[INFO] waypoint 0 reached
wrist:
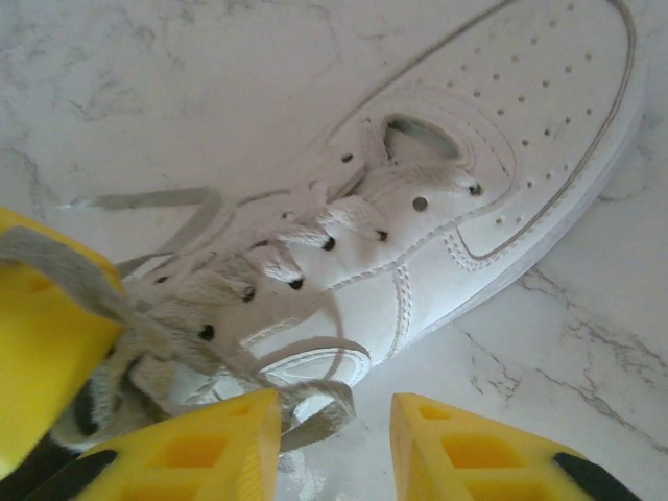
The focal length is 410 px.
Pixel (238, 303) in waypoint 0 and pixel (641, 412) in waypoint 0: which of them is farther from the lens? Pixel (641, 412) in waypoint 0 is more distant.
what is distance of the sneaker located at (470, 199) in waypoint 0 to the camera 0.106 m from the camera.
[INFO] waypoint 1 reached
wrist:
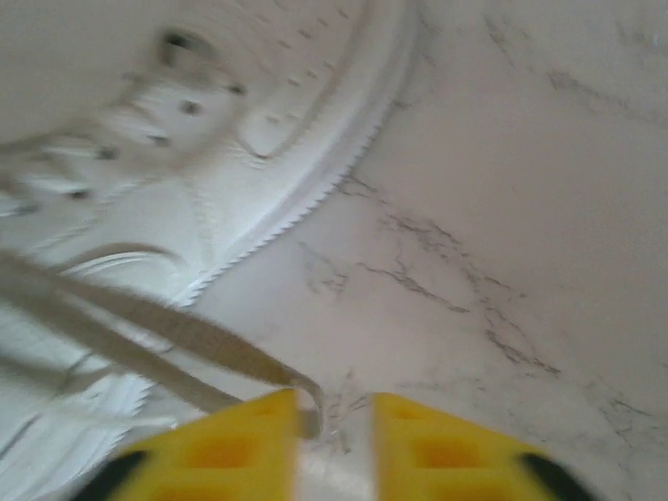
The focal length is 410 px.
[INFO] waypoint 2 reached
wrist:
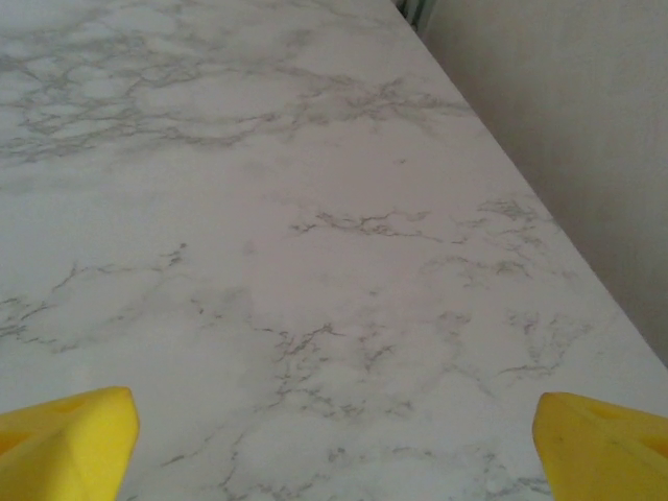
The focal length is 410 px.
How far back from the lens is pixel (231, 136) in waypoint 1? Estimated at 0.122 m.
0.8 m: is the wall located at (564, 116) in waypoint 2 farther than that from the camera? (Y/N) N
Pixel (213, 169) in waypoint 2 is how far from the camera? Depth: 0.267 m.
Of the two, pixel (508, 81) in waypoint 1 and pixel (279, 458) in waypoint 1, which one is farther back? Pixel (508, 81) in waypoint 1 sits farther back.
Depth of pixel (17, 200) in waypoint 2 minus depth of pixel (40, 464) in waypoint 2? It's 0.157 m deeper.
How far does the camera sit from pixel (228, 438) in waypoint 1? Estimated at 0.072 m.
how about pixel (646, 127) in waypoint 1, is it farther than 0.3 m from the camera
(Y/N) N
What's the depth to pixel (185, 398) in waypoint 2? Its depth is about 0.185 m.
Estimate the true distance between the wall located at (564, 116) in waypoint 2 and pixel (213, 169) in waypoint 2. Somewhere around 0.294 m.
